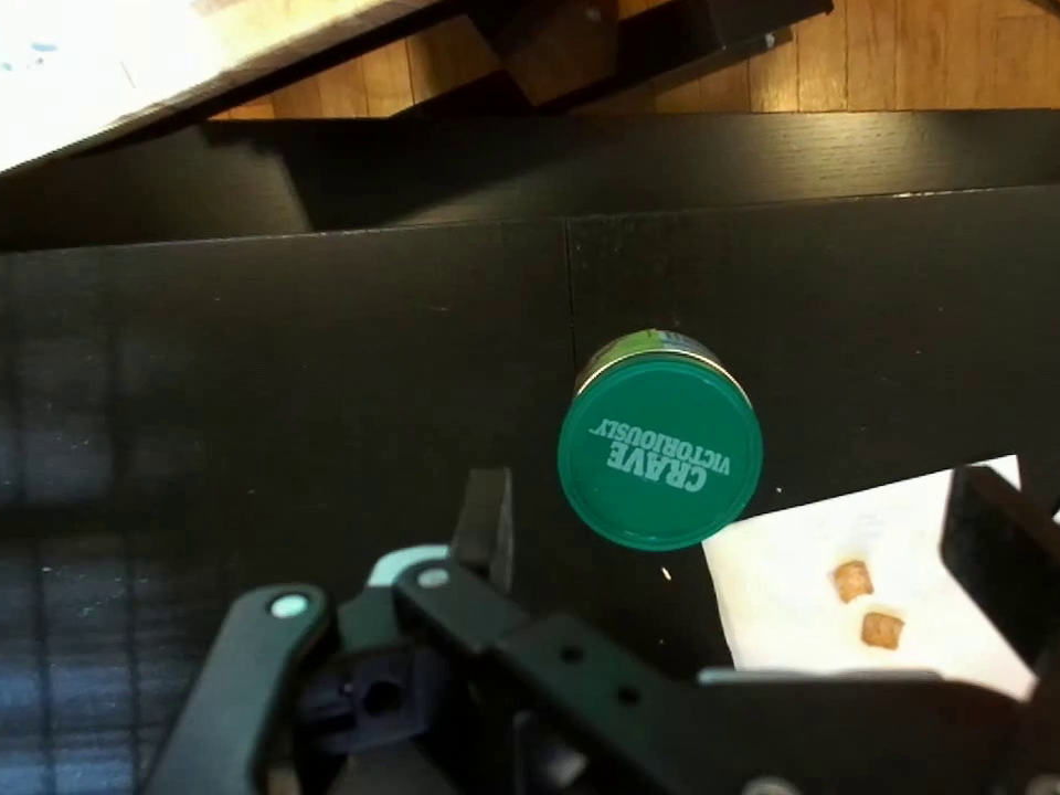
How broad is the green lid at x=659, y=434? (in mm) Tell me briefly.
About 87 mm across.

In this picture, how far from the camera is the green lid at x=659, y=434? (in mm) Answer in a sentence.
It's about 347 mm away.

